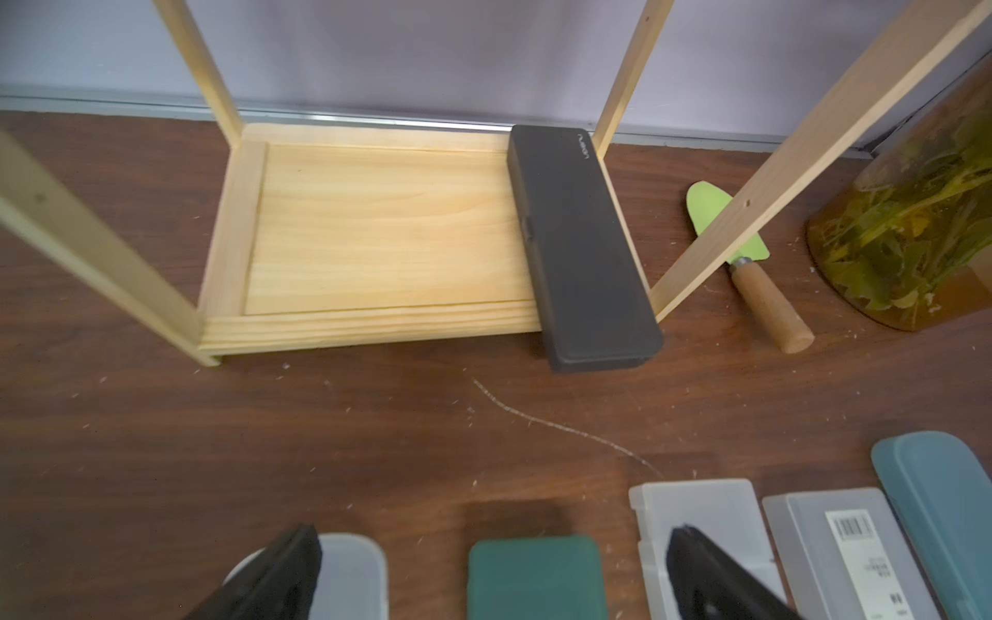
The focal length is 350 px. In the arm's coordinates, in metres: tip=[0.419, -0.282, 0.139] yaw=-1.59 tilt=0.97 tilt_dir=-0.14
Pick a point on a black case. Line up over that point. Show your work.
Black case: pixel (601, 330)
Going straight down, the gripper lands at: (458, 530)
Gap right in the image ≈ 0.078 m
Gap up in the image ≈ 0.103 m
Image right, in the arm's axes = (cos(yaw), sin(yaw)) = (cos(-1.59), sin(-1.59)) = (-0.019, -1.000)
Image up, in the arm's axes = (-sin(yaw), cos(yaw)) = (1.000, -0.019)
Move = gap right × image right + gap up × image up = 0.078 × (-0.019, -1.000) + 0.103 × (1.000, -0.019) = (0.102, -0.080) m
Target = tip + move = (0.419, -0.282) + (0.102, -0.080) = (0.521, -0.362) m
Length of the move = √(0.102² + (-0.080)²) = 0.130 m
Lined up before the move (within 0.02 m)? 0.130 ≥ 0.02, so no
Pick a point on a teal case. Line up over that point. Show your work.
Teal case: pixel (532, 577)
Going straight down, the gripper lands at: (458, 530)
Gap right in the image ≈ 0.035 m
Gap up in the image ≈ -0.019 m
Image right, in the arm's axes = (cos(yaw), sin(yaw)) = (cos(-1.59), sin(-1.59)) = (-0.019, -1.000)
Image up, in the arm's axes = (-sin(yaw), cos(yaw)) = (1.000, -0.019)
Move = gap right × image right + gap up × image up = 0.035 × (-0.019, -1.000) + (-0.019) × (1.000, -0.019) = (-0.020, -0.035) m
Target = tip + move = (0.419, -0.282) + (-0.020, -0.035) = (0.399, -0.317) m
Length of the move = √((-0.020)² + (-0.035)²) = 0.040 m
Lined up before the move (within 0.02 m)? 0.040 ≥ 0.02, so no
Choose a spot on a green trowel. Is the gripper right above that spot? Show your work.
Green trowel: pixel (708, 199)
Going straight down, the gripper lands at: (458, 530)
Gap right in the image ≈ 0.231 m
Gap up in the image ≈ 0.271 m
Image right, in the arm's axes = (cos(yaw), sin(yaw)) = (cos(-1.59), sin(-1.59)) = (-0.019, -1.000)
Image up, in the arm's axes = (-sin(yaw), cos(yaw)) = (1.000, -0.019)
Move = gap right × image right + gap up × image up = 0.231 × (-0.019, -1.000) + 0.271 × (1.000, -0.019) = (0.267, -0.236) m
Target = tip + move = (0.419, -0.282) + (0.267, -0.236) = (0.686, -0.518) m
Length of the move = √(0.267² + (-0.236)²) = 0.356 m
Lined up (within 0.02 m)? 0.356 ≥ 0.02, so no
